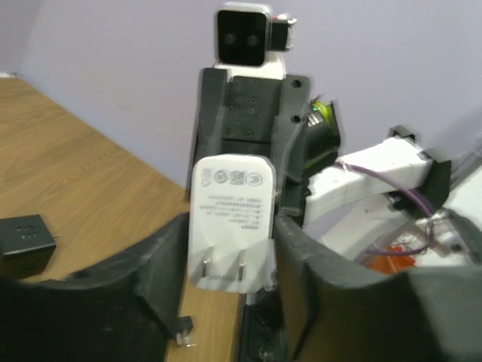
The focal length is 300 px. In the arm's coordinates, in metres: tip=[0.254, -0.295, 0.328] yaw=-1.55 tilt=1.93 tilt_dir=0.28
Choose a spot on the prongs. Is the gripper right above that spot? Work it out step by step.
Prongs: pixel (205, 268)
Where the gripper would land: below the picture
Offset right in the picture ≈ -0.004 m
Offset up in the picture ≈ -0.029 m (as if seen from straight overhead; perspective puts the point's pixel above the landing spot)
Picture right, in the arm's axes = (cos(yaw), sin(yaw)) = (cos(-1.55), sin(-1.55)) = (0.021, -1.000)
Picture up, in the arm's axes = (-sin(yaw), cos(yaw)) = (1.000, 0.021)
Move = offset right × picture right + offset up × picture up = -0.004 × (0.021, -1.000) + (-0.029) × (1.000, 0.021) = (-0.029, 0.003) m
Target = tip + move = (0.254, -0.295) + (-0.029, 0.003) = (0.225, -0.292) m
Distance to move = √((-0.029)² + 0.003²) = 0.029 m
Lined up (within 0.02 m)? 0.029 ≥ 0.02, so no
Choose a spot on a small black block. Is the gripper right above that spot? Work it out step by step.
Small black block: pixel (26, 237)
Where the gripper would land: below the picture
Offset right in the picture ≈ -0.142 m
Offset up in the picture ≈ 0.165 m
Picture right, in the arm's axes = (cos(yaw), sin(yaw)) = (cos(-1.55), sin(-1.55)) = (0.021, -1.000)
Picture up, in the arm's axes = (-sin(yaw), cos(yaw)) = (1.000, 0.021)
Move = offset right × picture right + offset up × picture up = -0.142 × (0.021, -1.000) + 0.165 × (1.000, 0.021) = (0.162, 0.145) m
Target = tip + move = (0.254, -0.295) + (0.162, 0.145) = (0.416, -0.150) m
Distance to move = √(0.162² + 0.145²) = 0.217 m
Lined up (within 0.02 m)? 0.217 ≥ 0.02, so no
